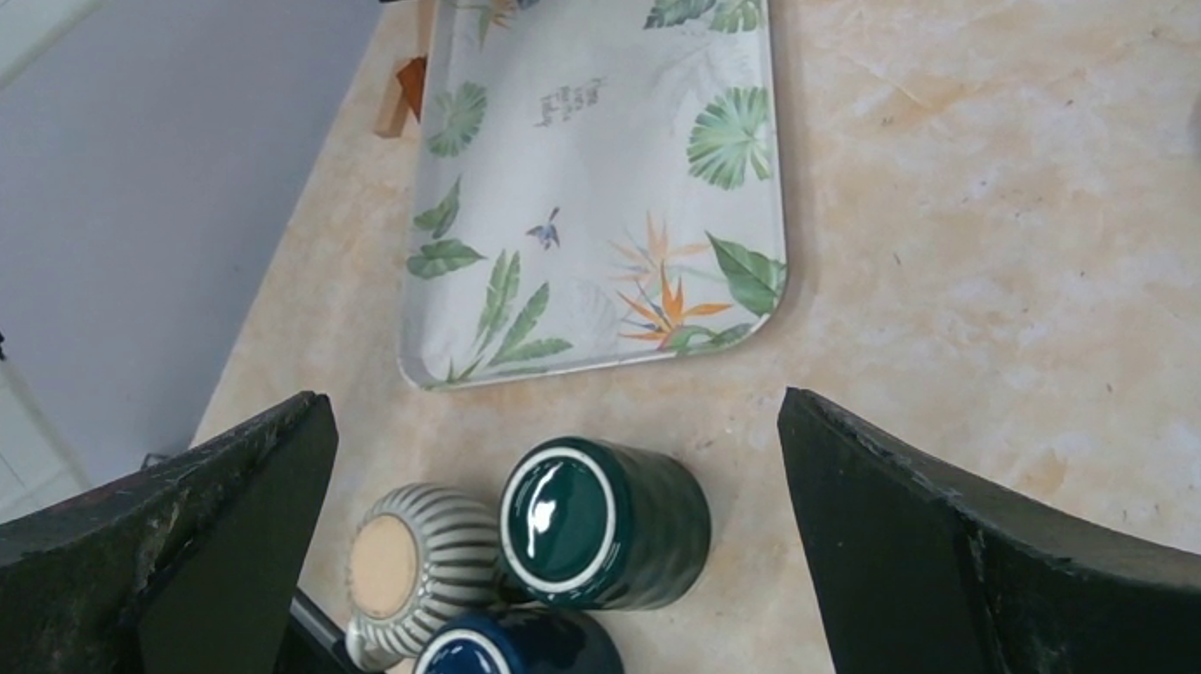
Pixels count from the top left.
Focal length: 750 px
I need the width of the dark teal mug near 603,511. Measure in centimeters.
Around 8 cm.

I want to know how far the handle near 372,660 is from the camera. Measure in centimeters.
Around 45 cm.

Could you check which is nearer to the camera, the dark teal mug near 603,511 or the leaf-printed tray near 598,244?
The dark teal mug.

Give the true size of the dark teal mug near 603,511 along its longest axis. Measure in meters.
Around 0.11 m.

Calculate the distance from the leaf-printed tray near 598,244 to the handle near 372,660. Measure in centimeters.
Around 30 cm.

